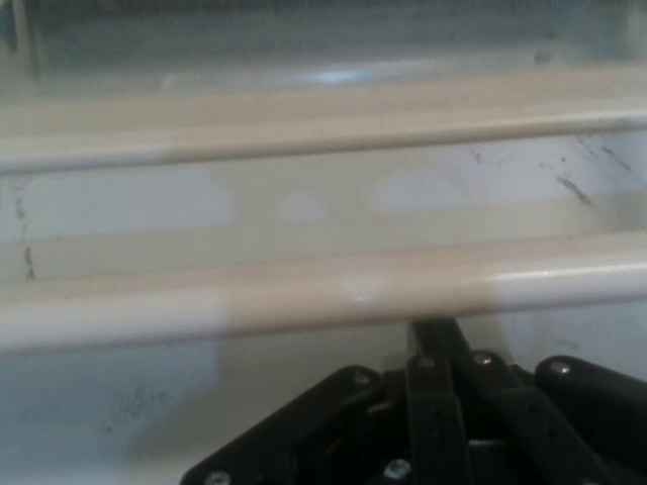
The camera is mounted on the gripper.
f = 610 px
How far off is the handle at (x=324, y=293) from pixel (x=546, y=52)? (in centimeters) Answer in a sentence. The 3D distance between pixel (x=546, y=52) and the handle at (x=324, y=293) comes to 27.0 cm.
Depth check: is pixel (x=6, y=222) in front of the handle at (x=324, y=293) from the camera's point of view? No.
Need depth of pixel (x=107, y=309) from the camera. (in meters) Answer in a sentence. Pixel (x=107, y=309) lies at roughly 0.151 m from the camera.
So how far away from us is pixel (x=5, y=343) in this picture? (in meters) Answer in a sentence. The z-distance from the camera to pixel (x=5, y=343) is 0.151 m.
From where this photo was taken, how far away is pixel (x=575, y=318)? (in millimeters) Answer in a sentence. From where the picture was taken, pixel (x=575, y=318) is about 280 mm away.
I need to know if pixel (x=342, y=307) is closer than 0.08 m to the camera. No.
